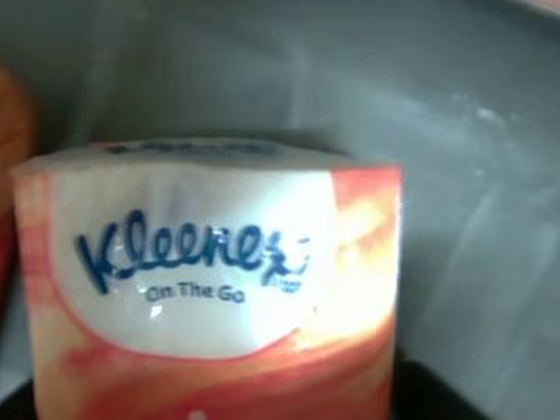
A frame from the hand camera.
- the spot at pixel (383, 269) range from camera: 0.07 metres
- the spot at pixel (88, 82) range from camera: 0.09 metres
- the spot at pixel (346, 225) range from camera: 0.07 metres
- the spot at pixel (165, 353) range from camera: 0.07 metres
- the spot at pixel (316, 274) range from camera: 0.07 metres
- the spot at pixel (428, 208) range from camera: 0.10 metres
- Distance (the spot at pixel (383, 269), the spot at pixel (316, 274)): 0.01 metres
- Euclidean distance the spot at pixel (165, 353) to the spot at pixel (88, 82): 0.05 metres
